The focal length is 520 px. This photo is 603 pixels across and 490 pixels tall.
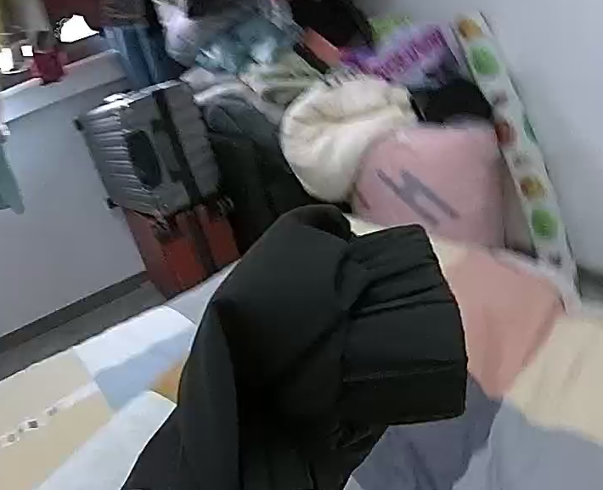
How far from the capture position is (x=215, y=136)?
66.71 inches

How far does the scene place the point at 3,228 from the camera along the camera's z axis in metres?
1.878

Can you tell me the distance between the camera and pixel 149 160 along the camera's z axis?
1.605 m

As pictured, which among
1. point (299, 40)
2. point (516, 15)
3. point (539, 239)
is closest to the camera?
point (516, 15)

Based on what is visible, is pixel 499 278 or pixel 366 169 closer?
pixel 499 278

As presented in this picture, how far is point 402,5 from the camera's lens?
65.08 inches

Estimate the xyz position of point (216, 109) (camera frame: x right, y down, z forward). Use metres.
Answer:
(-0.273, -0.452, 1.691)

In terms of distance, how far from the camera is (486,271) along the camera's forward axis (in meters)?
0.651

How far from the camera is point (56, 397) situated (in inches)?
26.22

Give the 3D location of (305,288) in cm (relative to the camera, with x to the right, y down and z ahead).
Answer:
(0.1, 1.0, 11.6)

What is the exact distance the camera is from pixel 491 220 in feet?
4.953

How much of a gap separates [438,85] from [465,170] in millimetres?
313

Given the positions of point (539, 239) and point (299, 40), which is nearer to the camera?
point (539, 239)

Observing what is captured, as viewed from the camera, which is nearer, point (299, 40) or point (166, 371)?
point (166, 371)

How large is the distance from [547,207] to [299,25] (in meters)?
0.998

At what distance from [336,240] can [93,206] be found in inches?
85.07

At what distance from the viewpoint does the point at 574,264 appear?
1.514 meters

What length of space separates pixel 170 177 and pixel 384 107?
0.707 m

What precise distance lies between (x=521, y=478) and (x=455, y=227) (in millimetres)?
1126

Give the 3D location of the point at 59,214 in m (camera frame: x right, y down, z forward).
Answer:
(-0.998, -0.135, 2.010)

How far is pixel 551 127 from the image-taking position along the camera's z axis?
1.435 meters

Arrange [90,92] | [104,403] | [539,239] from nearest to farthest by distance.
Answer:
[104,403], [539,239], [90,92]

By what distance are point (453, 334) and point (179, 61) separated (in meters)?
2.023
